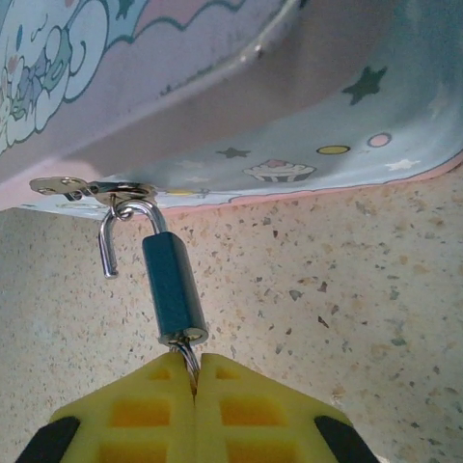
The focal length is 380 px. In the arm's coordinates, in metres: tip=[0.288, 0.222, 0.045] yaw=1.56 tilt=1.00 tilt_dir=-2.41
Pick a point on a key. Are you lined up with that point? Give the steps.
Key: pixel (189, 355)
Going straight down, the gripper lands at: (284, 361)
Error right in the picture ~ 0.004 m
Error up in the picture ~ 0.006 m
Picture right, in the arm's axes = (cos(yaw), sin(yaw)) = (cos(1.56), sin(1.56)) = (0.011, 1.000)
Picture up, in the arm's axes = (-sin(yaw), cos(yaw)) = (-1.000, 0.011)
Move = error right * picture right + error up * picture up = 0.004 * (0.011, 1.000) + 0.006 * (-1.000, 0.011) = (-0.006, 0.004) m
Goal = tip + move = (0.288, 0.222) + (-0.006, 0.004) = (0.282, 0.226) m
Distance to move = sqrt((-0.006)**2 + 0.004**2) = 0.007 m
Lined up (within 0.02 m)? 0.007 < 0.02, so yes
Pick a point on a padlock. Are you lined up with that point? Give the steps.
Padlock: pixel (173, 287)
Going straight down, the gripper lands at: (284, 361)
Error right in the picture ~ 0.000 m
Error up in the picture ~ 0.022 m
Picture right, in the arm's axes = (cos(yaw), sin(yaw)) = (cos(1.56), sin(1.56)) = (0.011, 1.000)
Picture up, in the arm's axes = (-sin(yaw), cos(yaw)) = (-1.000, 0.011)
Move = error right * picture right + error up * picture up = 0.000 * (0.011, 1.000) + 0.022 * (-1.000, 0.011) = (-0.022, 0.000) m
Goal = tip + move = (0.288, 0.222) + (-0.022, 0.000) = (0.266, 0.222) m
Distance to move = sqrt((-0.022)**2 + 0.000**2) = 0.022 m
Lined up (within 0.02 m)? 0.022 >= 0.02, so no
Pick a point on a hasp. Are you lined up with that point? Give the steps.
Hasp: pixel (88, 186)
Going straight down, the gripper lands at: (284, 361)
Error right in the picture ~ -0.018 m
Error up in the picture ~ 0.049 m
Picture right, in the arm's axes = (cos(yaw), sin(yaw)) = (cos(1.56), sin(1.56)) = (0.011, 1.000)
Picture up, in the arm's axes = (-sin(yaw), cos(yaw)) = (-1.000, 0.011)
Move = error right * picture right + error up * picture up = -0.018 * (0.011, 1.000) + 0.049 * (-1.000, 0.011) = (-0.049, -0.017) m
Goal = tip + move = (0.288, 0.222) + (-0.049, -0.017) = (0.239, 0.205) m
Distance to move = sqrt((-0.049)**2 + (-0.017)**2) = 0.052 m
Lined up (within 0.02 m)? 0.052 >= 0.02, so no
